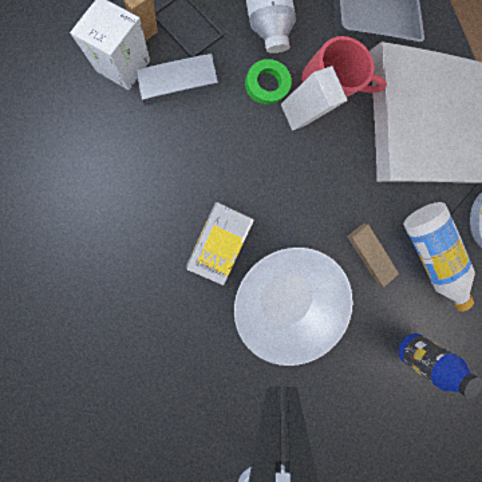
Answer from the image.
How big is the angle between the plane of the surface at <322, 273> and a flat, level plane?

Approx. 47°.

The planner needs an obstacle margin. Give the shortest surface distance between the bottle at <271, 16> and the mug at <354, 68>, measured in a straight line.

Approx. 32 mm.

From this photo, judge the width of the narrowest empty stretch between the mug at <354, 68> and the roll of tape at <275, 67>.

Approx. 20 mm.

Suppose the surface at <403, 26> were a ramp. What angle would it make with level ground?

Approx. 0°.

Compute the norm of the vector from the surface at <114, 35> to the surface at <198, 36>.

Approx. 161 mm.

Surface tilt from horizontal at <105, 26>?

Approx. 0°.

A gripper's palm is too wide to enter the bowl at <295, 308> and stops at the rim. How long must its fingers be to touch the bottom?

Approx. 46 mm.

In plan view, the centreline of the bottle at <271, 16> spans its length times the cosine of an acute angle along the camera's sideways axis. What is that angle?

Approx. 80°.

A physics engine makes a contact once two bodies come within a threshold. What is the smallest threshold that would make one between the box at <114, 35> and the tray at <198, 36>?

Approx. 42 mm.

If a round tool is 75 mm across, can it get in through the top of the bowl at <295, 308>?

Yes.

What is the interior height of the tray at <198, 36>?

Approx. 8 mm.

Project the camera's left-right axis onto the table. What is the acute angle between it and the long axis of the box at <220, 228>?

Approx. 65°.

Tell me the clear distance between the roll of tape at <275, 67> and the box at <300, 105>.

Approx. 5 mm.

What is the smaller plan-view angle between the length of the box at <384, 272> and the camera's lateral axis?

Approx. 54°.

